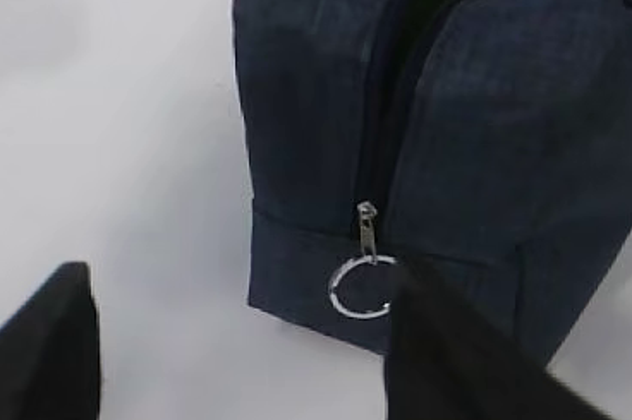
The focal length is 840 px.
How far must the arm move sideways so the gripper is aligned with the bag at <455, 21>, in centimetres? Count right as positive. +6.7
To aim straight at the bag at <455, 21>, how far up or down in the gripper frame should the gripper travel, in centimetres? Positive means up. +0.3
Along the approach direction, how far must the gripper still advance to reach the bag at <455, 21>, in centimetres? 13.6
